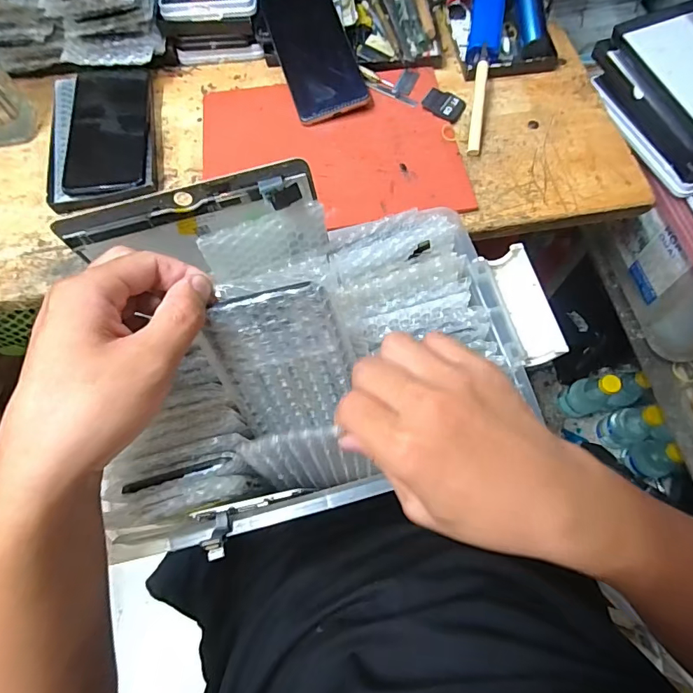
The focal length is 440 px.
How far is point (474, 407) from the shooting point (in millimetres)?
223

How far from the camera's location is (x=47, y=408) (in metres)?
0.202

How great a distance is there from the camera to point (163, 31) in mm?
462

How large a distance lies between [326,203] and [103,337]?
24.9 cm

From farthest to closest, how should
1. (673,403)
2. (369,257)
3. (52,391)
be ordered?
1. (673,403)
2. (369,257)
3. (52,391)

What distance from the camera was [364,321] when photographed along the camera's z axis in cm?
30.9

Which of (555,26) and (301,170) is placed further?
(555,26)

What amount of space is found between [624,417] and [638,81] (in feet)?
1.905

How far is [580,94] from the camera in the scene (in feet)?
1.456

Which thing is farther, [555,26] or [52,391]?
[555,26]

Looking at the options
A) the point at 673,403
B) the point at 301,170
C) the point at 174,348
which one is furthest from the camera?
the point at 673,403

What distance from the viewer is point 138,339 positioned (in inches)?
8.80

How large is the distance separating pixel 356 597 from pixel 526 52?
0.535 metres

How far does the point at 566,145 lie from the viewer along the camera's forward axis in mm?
421

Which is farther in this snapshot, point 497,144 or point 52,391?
point 497,144

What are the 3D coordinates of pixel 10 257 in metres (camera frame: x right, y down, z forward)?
(-0.303, -0.082, 0.414)

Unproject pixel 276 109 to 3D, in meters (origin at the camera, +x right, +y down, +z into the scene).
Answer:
(-0.072, -0.249, 0.458)

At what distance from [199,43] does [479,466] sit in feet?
1.704

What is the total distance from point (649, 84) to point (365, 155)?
0.280 m

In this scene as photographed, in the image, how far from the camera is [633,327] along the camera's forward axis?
1.734 ft

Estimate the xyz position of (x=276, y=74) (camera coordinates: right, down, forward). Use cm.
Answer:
(-7.7, -30.2, 48.3)

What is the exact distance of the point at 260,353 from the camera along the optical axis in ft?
0.906

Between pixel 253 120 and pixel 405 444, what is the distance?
392 mm
